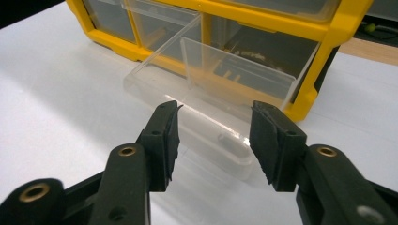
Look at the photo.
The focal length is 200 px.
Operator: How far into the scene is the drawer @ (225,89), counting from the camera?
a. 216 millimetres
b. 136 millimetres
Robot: a.
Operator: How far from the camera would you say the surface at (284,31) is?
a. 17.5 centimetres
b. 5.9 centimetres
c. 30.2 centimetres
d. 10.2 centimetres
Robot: a.
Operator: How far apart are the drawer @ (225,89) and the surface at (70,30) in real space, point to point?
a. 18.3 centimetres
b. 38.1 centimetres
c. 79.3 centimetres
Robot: b.
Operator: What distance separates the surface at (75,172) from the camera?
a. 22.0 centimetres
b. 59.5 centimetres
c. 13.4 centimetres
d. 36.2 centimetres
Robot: a.
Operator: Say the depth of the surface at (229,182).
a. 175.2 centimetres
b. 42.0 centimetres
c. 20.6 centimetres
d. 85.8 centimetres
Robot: c.
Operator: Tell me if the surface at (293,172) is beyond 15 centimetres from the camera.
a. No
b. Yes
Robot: a.
